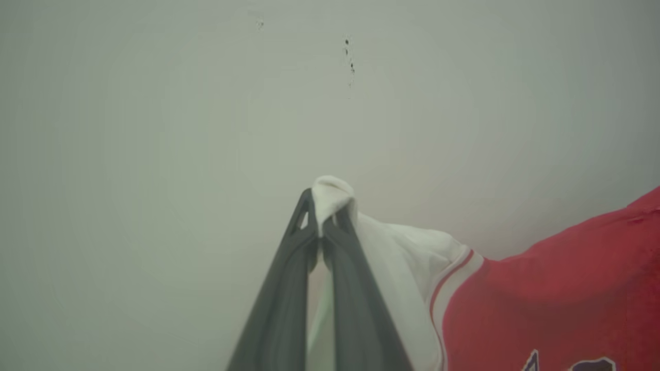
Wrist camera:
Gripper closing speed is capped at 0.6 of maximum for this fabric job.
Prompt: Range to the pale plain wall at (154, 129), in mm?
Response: 299

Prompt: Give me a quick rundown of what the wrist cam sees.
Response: A dark two-fingered gripper is pinching a bit of white fabric in front of a pale, plain surface. The white fabric joins a red piece with striped trim at lower right. There are a few small dark marks on the surface near the top.

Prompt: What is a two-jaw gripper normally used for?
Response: It's used to grasp and hold objects so they can be moved.

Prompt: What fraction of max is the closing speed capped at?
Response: 0.6 of maximum

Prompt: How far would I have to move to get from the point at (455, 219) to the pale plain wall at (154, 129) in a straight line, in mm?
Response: 390

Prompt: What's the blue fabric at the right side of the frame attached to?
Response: It's red, not blue; joined to white fabric.

